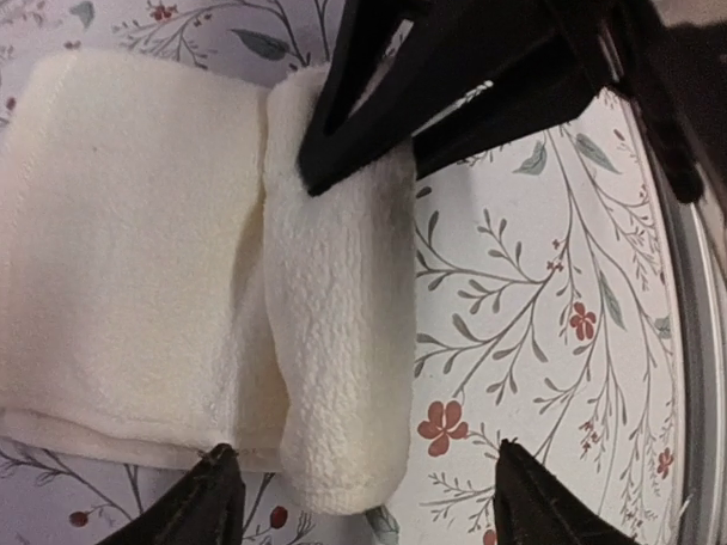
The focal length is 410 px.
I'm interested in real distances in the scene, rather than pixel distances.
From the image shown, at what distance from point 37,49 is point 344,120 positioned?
6.78 inches

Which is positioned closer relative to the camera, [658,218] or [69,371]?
[69,371]

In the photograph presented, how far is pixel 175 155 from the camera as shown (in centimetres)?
12.9

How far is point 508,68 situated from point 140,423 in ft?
0.468

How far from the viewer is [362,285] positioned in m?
0.093

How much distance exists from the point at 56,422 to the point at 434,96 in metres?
0.150

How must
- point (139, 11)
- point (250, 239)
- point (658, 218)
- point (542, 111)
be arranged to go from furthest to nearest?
point (658, 218) → point (139, 11) → point (250, 239) → point (542, 111)

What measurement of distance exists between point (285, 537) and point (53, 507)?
0.274 feet

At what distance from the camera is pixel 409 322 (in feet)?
0.340

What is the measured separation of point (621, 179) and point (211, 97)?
204 mm

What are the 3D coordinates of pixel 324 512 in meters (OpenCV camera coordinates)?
(-0.009, 0.052, 0.078)

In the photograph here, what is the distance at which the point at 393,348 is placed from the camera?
96mm

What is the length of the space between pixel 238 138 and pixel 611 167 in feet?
0.609

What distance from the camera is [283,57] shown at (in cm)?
16.0

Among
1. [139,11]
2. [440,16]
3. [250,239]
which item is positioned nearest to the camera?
[440,16]

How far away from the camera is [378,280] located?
0.096 m

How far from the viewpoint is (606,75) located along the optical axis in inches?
3.63

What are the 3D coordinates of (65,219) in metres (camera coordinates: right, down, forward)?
(-0.101, -0.017, 0.112)

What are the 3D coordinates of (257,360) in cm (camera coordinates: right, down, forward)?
(-3.2, 2.7, 11.9)

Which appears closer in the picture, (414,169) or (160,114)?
(414,169)

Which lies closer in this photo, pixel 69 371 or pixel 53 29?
pixel 69 371

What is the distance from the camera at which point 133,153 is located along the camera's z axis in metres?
0.125

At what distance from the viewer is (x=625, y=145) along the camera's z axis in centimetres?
19.5
